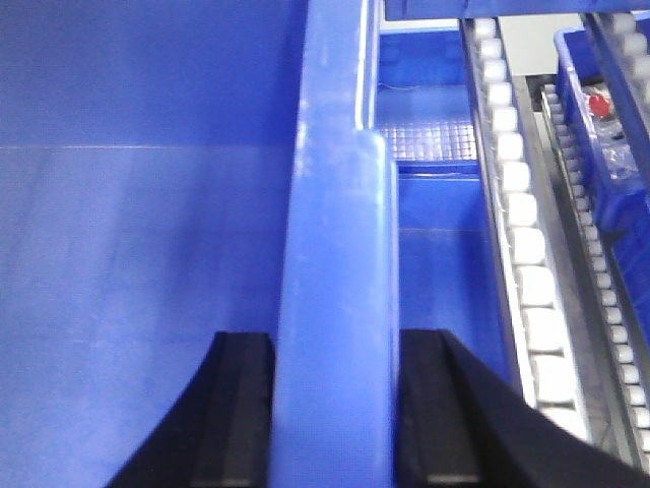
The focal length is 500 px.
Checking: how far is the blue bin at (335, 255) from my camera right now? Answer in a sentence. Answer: Measured from the camera, the blue bin at (335, 255) is 4.1 inches away.
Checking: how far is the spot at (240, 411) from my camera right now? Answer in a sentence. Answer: Measured from the camera, the spot at (240, 411) is 3.4 inches away.
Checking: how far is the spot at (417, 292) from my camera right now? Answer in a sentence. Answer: Measured from the camera, the spot at (417, 292) is 37.2 inches away.
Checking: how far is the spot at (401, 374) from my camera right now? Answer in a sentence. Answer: Measured from the camera, the spot at (401, 374) is 3.8 inches away.
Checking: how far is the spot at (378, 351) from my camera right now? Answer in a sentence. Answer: Measured from the camera, the spot at (378, 351) is 3.8 inches away.
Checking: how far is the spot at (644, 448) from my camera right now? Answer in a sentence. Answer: Measured from the camera, the spot at (644, 448) is 30.7 inches away.
